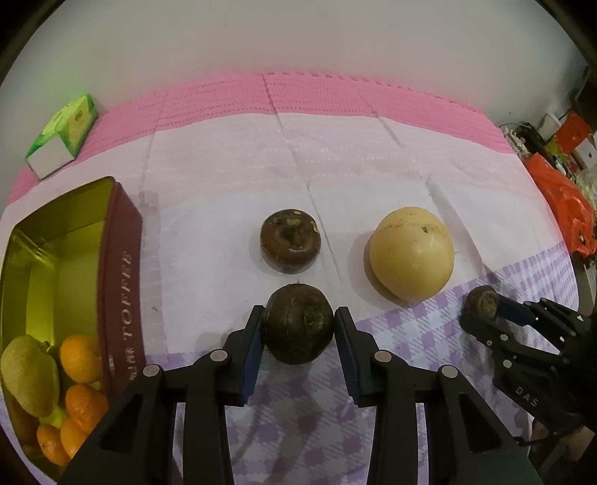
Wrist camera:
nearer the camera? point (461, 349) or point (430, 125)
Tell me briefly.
Comparing point (461, 349) with point (430, 125), the nearer to the camera is point (461, 349).
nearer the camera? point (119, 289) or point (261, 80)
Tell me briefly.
Comparing point (119, 289) with point (261, 80), the nearer to the camera is point (119, 289).
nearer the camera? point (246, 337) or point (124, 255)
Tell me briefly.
Comparing point (246, 337) with point (124, 255), the nearer to the camera is point (246, 337).
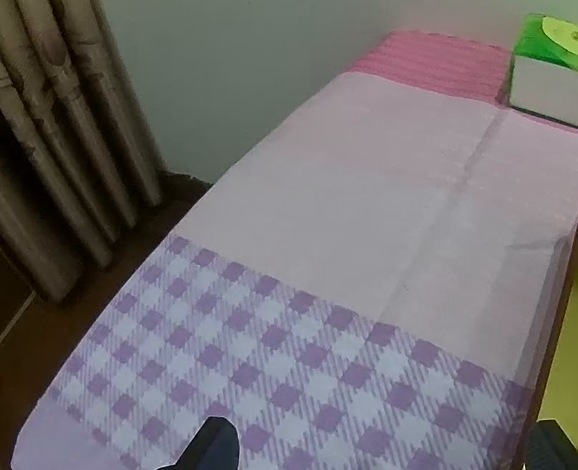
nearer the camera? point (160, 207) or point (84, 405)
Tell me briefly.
Comparing point (160, 207) with point (84, 405), the nearer to the camera is point (84, 405).
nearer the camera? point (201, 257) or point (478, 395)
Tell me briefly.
Comparing point (201, 257) with point (478, 395), the nearer to the camera is point (478, 395).
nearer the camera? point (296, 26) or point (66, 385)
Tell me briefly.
Comparing point (296, 26) with point (66, 385), the nearer to the camera is point (66, 385).
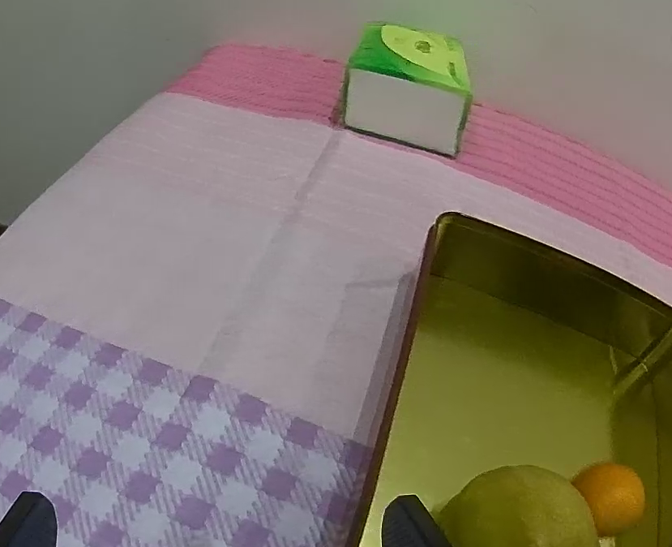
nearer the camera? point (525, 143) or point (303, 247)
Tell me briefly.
Comparing point (525, 143) with point (303, 247), the nearer to the camera is point (303, 247).
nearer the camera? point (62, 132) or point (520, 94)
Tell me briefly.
Comparing point (62, 132) with point (520, 94), the nearer to the camera is point (520, 94).
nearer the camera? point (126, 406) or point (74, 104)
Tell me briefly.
Comparing point (126, 406) with point (74, 104), the nearer to the camera is point (126, 406).
